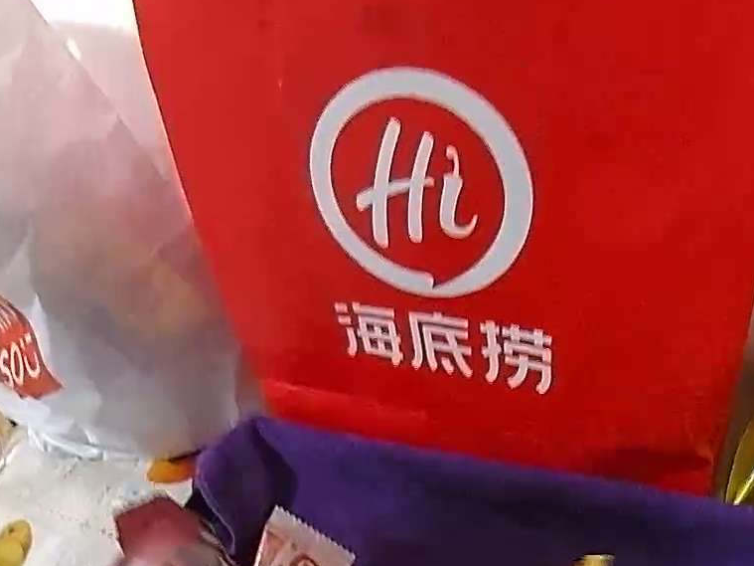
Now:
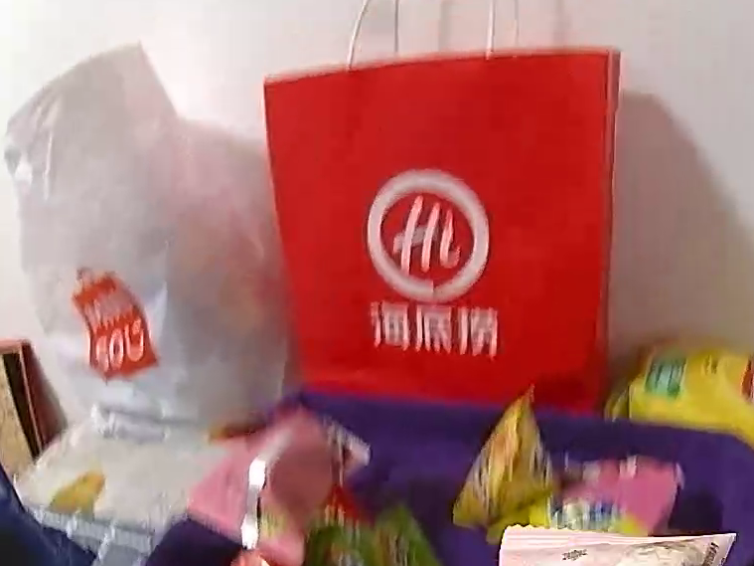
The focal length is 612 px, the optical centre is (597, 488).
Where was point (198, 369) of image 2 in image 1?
[112, 391]
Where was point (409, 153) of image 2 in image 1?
[370, 37]
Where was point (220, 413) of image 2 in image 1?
[158, 439]
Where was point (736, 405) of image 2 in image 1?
out of view
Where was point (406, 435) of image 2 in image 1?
[408, 506]
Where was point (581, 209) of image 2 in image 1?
[731, 153]
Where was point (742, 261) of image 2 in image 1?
out of view
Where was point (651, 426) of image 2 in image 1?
out of view
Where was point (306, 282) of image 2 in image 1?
[234, 263]
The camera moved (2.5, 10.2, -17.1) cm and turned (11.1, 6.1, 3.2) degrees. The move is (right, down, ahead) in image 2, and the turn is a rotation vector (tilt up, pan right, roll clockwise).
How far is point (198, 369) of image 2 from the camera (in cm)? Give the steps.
Match in image 1: (112, 391)
Lens distortion: too large to triangulate
Depth ≈ 39.1 cm
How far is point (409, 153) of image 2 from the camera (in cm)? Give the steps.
Match in image 1: (370, 37)
Lens distortion: too large to triangulate
Depth ≈ 31.9 cm
